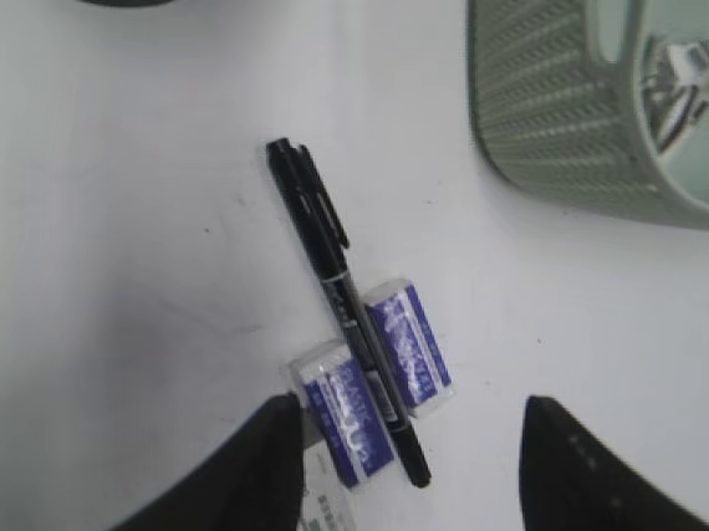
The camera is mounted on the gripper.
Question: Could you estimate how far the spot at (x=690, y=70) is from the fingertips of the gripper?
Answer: 24.0 cm

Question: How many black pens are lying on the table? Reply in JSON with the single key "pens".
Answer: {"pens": 1}

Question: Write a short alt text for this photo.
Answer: A black marker-like pen lies on a white surface among small blue and white blocks, with a pale green basket nearby and dark gripper fingers in front.

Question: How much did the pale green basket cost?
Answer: The photo doesn't show what the basket cost, so I can't tell.

